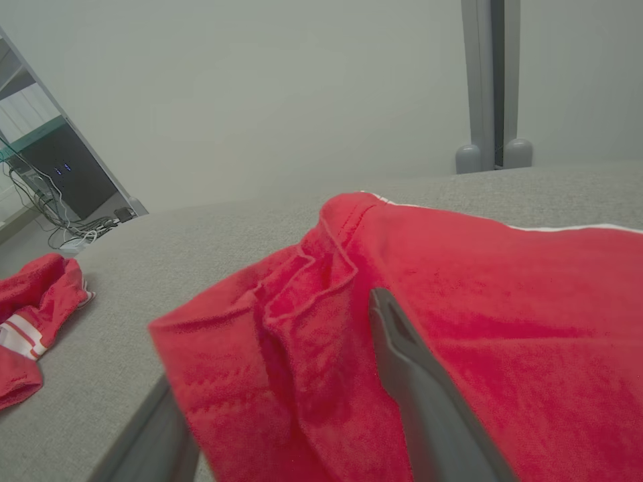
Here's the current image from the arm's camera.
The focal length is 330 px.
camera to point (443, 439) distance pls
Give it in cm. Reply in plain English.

Along the camera's viewing axis, point (443, 439) is 6.1 centimeters out.

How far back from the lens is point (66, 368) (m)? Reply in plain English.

Point (66, 368) appears at a camera distance of 0.243 meters.

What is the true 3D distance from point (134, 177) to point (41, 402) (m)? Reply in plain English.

The distance separating point (134, 177) and point (41, 402) is roughly 0.841 meters.

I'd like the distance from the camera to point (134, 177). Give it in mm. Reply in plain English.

Relative to the camera, point (134, 177) sits at a depth of 933 millimeters.

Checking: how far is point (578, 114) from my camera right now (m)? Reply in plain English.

The depth of point (578, 114) is 0.486 meters.

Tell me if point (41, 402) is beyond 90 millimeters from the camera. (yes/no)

yes

